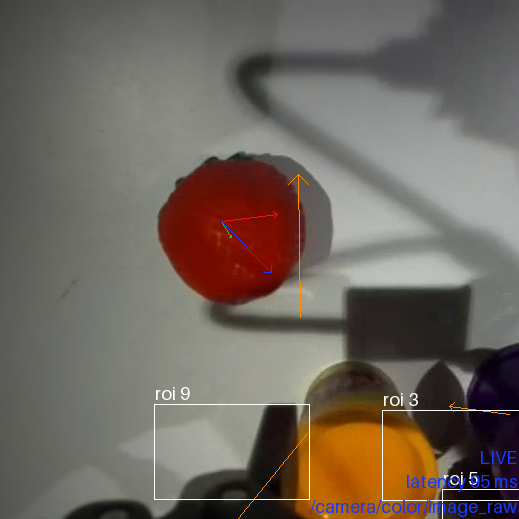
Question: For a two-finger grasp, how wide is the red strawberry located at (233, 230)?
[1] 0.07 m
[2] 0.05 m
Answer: [2]

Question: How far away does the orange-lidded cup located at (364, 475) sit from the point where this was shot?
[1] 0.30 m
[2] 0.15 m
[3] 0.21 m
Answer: [3]

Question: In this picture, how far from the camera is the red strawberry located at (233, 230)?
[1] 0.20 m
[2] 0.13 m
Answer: [1]

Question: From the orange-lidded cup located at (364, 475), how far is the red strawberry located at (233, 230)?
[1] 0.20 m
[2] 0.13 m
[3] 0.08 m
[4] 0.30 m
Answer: [3]

